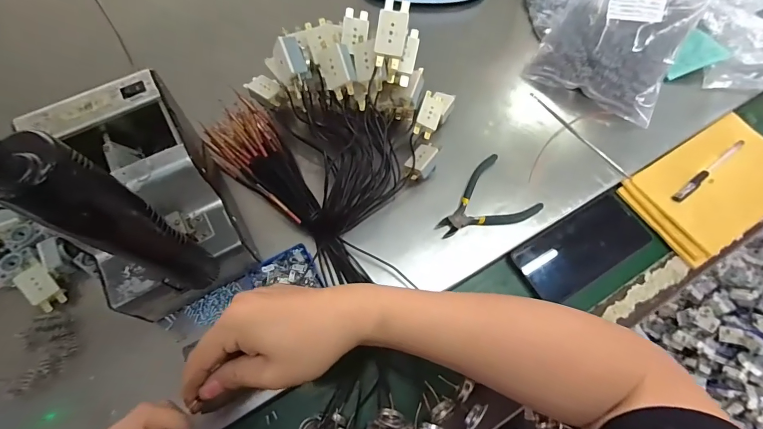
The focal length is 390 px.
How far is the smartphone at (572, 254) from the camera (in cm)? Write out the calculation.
Edge pixels: (528, 283), (631, 212)
Actual size across the view ≈ 15.0 cm
Size in the image = √((631 − 528)² + (283 − 212)²) = 125 px
Distance from the camera = focal length × actual size / size in the image = 390 × 15.0 / 125 = 46.8 cm
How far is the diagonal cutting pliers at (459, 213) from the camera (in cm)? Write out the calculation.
Edge pixels: (435, 228), (543, 204)
Actual size across the view ≈ 13.2 cm
Size in the image = √((543 − 435)² + (228 − 204)²) = 111 px
Distance from the camera = focal length × actual size / size in the image = 390 × 13.2 / 111 = 46.4 cm
